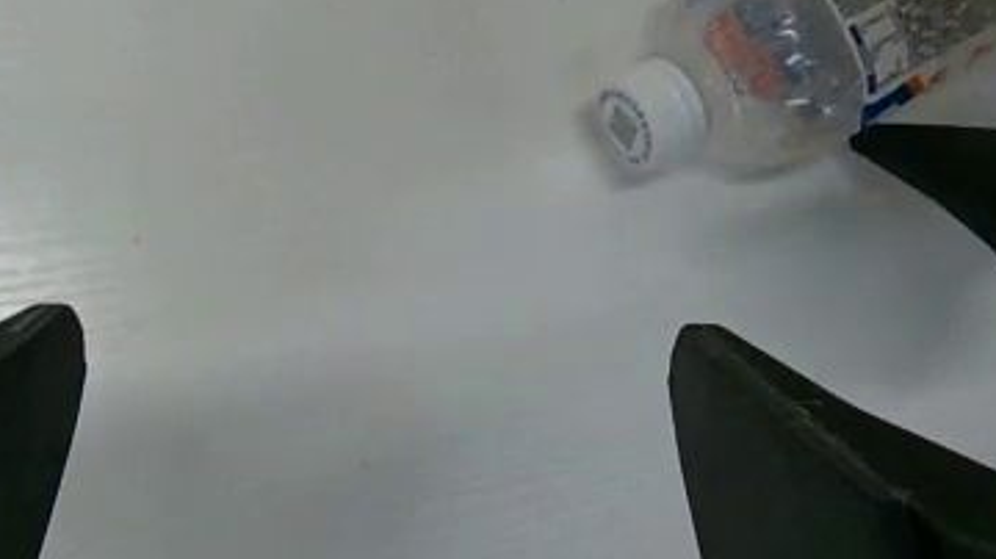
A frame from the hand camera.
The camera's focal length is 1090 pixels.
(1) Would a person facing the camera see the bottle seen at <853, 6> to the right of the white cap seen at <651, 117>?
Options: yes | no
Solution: no
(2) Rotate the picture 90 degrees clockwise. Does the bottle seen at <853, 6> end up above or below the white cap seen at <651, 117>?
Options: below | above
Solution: below
